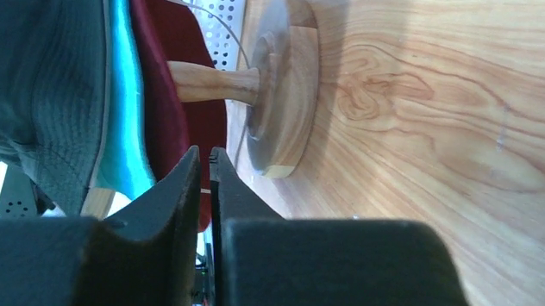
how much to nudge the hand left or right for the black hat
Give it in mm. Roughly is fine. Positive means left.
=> 111
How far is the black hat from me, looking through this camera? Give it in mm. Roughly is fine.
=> 222
